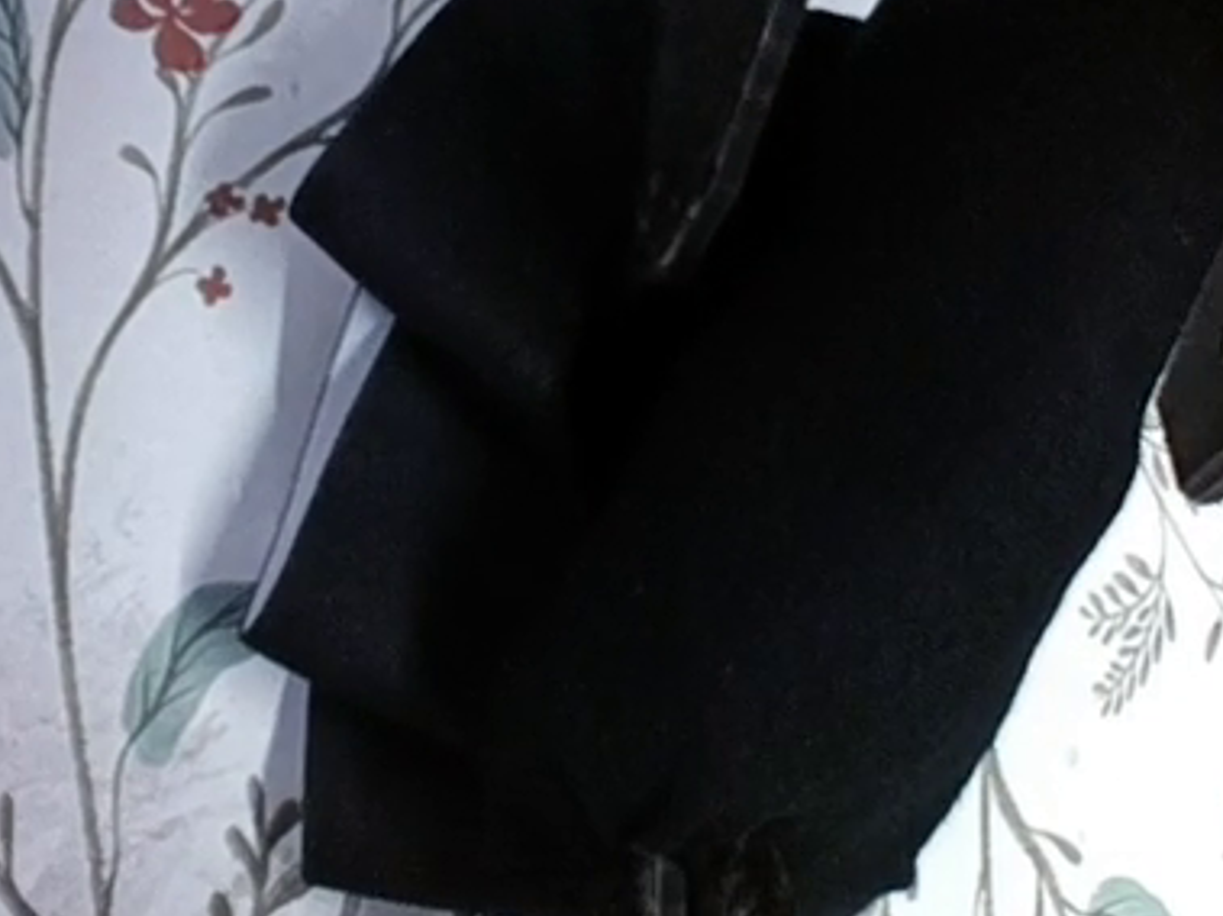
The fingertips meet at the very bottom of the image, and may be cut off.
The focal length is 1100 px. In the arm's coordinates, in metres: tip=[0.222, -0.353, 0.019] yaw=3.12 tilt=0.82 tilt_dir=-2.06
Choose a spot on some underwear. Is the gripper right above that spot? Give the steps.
Underwear: pixel (795, 433)
Going straight down, the gripper lands at: (608, 836)
Error right in the picture ≈ 0.004 m
Error up in the picture ≈ 0.040 m
Picture right, in the arm's axes = (cos(yaw), sin(yaw)) = (cos(3.12), sin(3.12)) = (-1.000, 0.022)
Picture up, in the arm's axes = (-sin(yaw), cos(yaw)) = (-0.022, -1.000)
Move = error right × picture right + error up × picture up = 0.004 × (-1.000, 0.022) + 0.040 × (-0.022, -1.000) = (-0.005, -0.040) m
Target = tip + move = (0.222, -0.353) + (-0.005, -0.040) = (0.217, -0.393) m
Length of the move = √((-0.005)² + (-0.040)²) = 0.040 m
Lined up (within 0.02 m)? 0.040 ≥ 0.02, so no
